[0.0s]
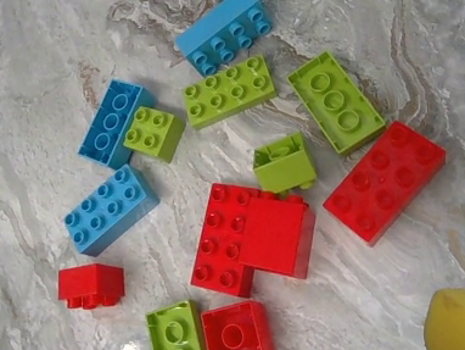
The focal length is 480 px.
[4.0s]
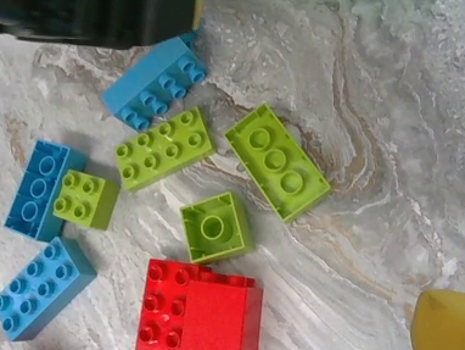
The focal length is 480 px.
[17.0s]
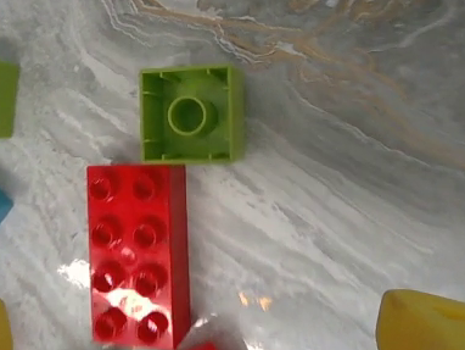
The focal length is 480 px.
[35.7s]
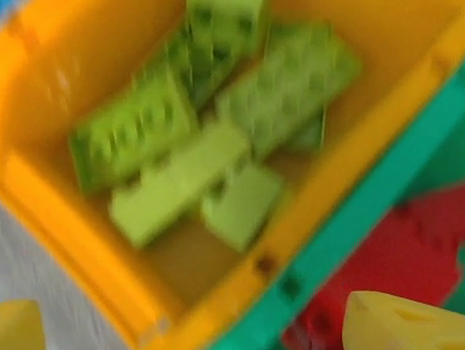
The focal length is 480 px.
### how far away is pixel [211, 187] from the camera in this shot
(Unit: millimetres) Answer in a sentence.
It's about 199 millimetres away.

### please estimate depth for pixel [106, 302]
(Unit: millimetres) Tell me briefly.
Approximately 186 millimetres.

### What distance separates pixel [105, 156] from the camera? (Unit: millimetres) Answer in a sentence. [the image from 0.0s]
The camera is 340 millimetres from pixel [105, 156].

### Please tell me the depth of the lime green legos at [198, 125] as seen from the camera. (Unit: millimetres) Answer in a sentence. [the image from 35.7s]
The depth is 208 millimetres.

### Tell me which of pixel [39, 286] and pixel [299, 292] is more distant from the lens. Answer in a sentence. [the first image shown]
Pixel [39, 286] is more distant.

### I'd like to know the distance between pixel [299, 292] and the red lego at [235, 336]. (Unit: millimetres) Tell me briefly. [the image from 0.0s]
Roughly 45 millimetres in a straight line.

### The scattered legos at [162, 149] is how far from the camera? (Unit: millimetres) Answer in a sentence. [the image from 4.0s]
The scattered legos at [162, 149] sits about 300 millimetres away.

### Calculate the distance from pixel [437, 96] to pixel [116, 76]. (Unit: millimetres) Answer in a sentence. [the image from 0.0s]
The distance is about 239 millimetres.

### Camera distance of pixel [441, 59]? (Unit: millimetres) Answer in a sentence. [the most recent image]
I'd say 162 millimetres.

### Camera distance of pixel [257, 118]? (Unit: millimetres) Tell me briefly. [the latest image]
Roughly 205 millimetres.

